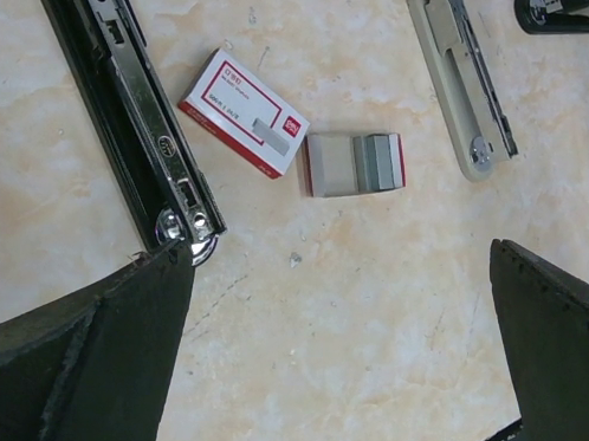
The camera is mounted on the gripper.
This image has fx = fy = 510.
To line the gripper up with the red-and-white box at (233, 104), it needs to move six centimetres to the left.
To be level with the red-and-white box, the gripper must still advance thirteen centimetres.
